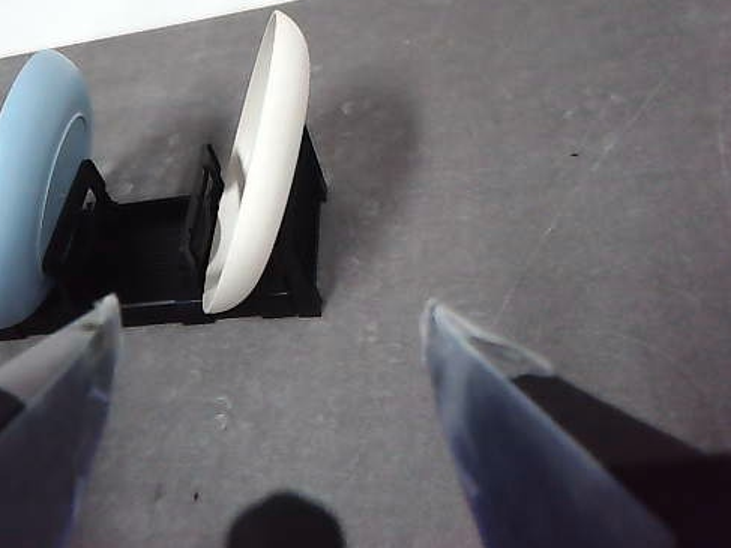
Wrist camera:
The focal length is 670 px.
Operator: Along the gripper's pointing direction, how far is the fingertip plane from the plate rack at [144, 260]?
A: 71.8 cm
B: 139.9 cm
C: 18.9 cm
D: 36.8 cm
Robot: D: 36.8 cm
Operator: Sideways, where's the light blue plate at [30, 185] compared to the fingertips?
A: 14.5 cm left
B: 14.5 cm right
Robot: A: 14.5 cm left
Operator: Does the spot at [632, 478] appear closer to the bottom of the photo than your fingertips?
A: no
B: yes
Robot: B: yes
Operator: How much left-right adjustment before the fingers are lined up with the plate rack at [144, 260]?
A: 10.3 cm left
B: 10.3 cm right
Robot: A: 10.3 cm left
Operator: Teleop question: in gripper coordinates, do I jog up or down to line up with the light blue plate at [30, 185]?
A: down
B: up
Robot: A: down
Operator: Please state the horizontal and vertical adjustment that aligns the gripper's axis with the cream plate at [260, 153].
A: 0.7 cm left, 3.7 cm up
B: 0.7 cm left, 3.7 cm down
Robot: B: 0.7 cm left, 3.7 cm down
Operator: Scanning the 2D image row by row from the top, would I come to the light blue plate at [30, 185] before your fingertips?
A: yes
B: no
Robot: A: yes
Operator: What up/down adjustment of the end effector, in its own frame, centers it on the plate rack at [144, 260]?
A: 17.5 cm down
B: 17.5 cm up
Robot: A: 17.5 cm down
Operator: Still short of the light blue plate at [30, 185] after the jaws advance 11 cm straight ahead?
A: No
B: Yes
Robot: B: Yes
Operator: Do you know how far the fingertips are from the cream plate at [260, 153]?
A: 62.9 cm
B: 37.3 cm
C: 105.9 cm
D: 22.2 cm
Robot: D: 22.2 cm
